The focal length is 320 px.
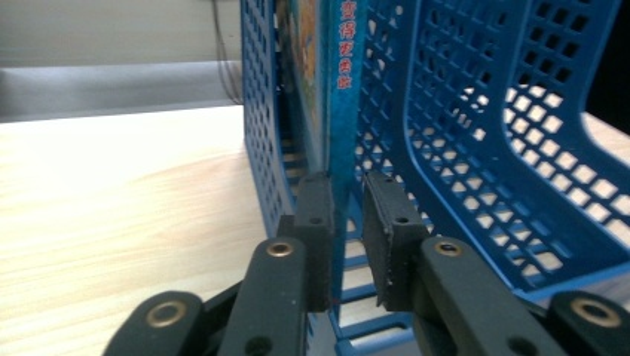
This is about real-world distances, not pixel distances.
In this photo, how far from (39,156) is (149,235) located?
0.147 meters

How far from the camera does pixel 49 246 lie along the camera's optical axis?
0.737 feet

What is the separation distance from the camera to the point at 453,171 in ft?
0.919

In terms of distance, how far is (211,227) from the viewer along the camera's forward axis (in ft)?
0.833

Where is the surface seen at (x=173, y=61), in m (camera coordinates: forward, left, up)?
(1.405, 0.622, 0.512)

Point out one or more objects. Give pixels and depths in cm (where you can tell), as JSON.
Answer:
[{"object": "blue file rack", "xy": [476, 126], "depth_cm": 25.6}, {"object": "blue book", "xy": [327, 82]}]

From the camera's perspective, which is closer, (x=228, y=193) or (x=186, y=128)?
(x=228, y=193)

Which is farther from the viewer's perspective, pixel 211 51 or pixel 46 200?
pixel 211 51

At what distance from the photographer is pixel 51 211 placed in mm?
247

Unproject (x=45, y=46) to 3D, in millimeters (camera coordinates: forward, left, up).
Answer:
(1189, 1002, 489)

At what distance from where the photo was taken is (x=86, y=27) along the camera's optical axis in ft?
3.926

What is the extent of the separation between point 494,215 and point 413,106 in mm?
136

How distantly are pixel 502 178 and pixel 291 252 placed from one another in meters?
0.221

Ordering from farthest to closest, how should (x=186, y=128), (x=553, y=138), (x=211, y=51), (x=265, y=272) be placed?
(x=211, y=51) > (x=186, y=128) > (x=553, y=138) > (x=265, y=272)

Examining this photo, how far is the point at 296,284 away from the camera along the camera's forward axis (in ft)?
0.198

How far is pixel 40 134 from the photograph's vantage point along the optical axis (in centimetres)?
31.2

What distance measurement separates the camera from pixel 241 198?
281mm

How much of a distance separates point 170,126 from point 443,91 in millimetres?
279
